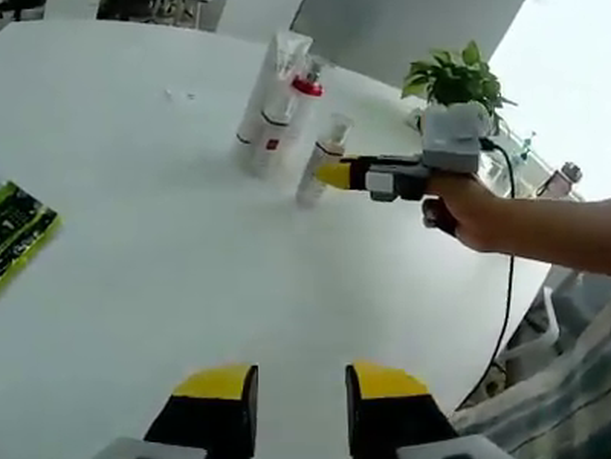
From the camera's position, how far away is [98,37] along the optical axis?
564 mm

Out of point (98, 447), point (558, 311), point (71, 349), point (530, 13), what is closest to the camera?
point (98, 447)

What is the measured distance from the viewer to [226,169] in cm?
39.8

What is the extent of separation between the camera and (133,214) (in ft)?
0.922

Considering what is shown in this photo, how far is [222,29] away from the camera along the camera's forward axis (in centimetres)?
231.1

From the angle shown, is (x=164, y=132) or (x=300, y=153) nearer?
(x=164, y=132)

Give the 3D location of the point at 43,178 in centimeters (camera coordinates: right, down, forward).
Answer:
(-27.2, -5.1, 25.2)

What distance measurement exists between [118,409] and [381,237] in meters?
0.371

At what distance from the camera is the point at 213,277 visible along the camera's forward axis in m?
0.275

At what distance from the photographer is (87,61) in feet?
1.505

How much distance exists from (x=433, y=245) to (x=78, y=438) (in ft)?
1.657

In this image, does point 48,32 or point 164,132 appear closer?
point 164,132

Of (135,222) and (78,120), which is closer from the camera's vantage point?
(135,222)

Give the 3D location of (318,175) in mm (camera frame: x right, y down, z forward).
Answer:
(15, -61, 363)

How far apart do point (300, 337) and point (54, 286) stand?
0.211 meters

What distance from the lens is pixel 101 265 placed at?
0.229 meters

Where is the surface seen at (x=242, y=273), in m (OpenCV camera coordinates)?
(-0.058, 0.041, 0.293)

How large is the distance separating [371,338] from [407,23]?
299.4 cm

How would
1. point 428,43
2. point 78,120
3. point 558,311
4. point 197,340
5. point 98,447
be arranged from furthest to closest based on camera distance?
point 428,43
point 558,311
point 78,120
point 197,340
point 98,447

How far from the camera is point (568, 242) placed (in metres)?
0.250

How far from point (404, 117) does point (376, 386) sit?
114.8cm

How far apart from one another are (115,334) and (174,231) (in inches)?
4.75

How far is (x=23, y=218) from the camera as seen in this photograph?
210mm
